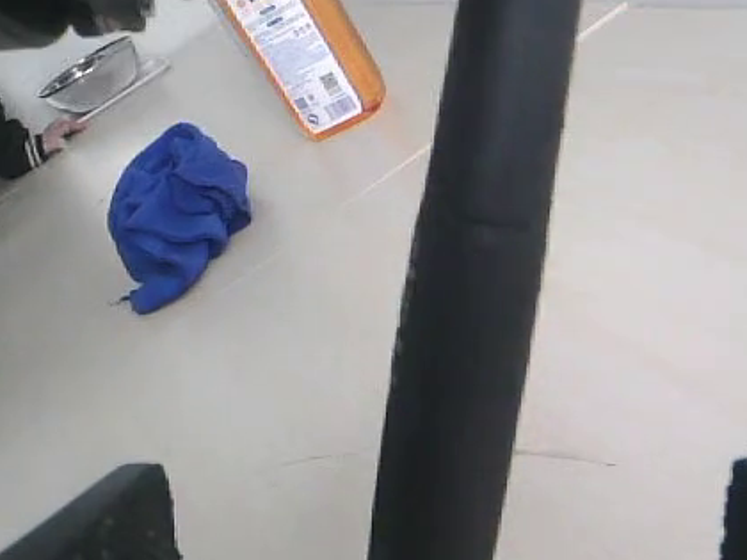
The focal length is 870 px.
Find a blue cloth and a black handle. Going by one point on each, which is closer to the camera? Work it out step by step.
Blue cloth: pixel (180, 214), depth ≈ 74.8 cm
Black handle: pixel (463, 349), depth ≈ 11.3 cm
Compare the depths: 11.3 < 74.8
Closer to the camera: black handle
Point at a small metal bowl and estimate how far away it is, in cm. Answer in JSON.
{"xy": [95, 73], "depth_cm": 179.9}
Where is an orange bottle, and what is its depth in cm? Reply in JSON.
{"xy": [305, 36], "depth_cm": 82.7}
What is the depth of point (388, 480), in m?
0.122
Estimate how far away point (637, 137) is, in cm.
56.3
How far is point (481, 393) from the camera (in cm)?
11.5
